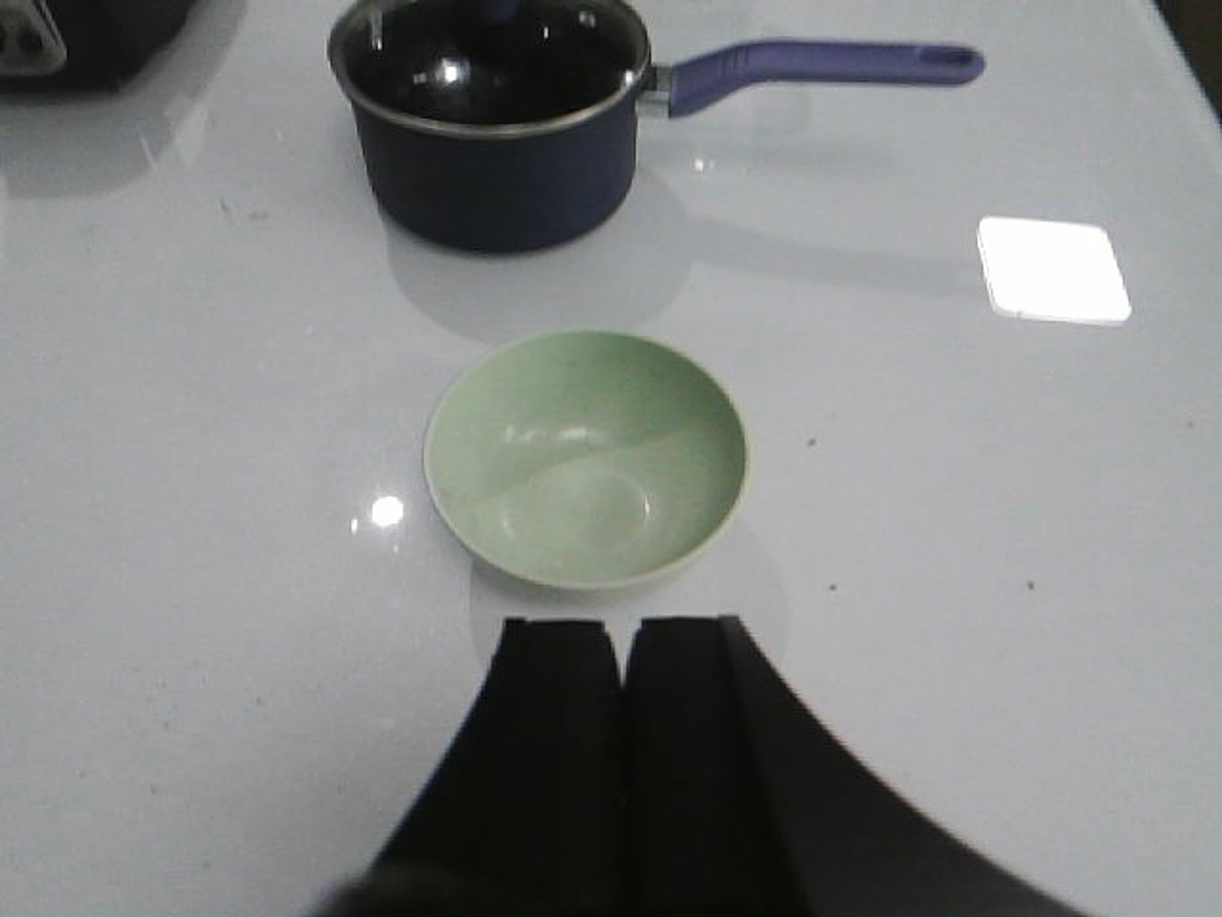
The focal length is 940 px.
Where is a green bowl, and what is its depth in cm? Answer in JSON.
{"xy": [587, 449], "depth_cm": 46.4}
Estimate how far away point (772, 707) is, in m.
0.095
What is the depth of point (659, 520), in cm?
43.9
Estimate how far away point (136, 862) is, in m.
0.346
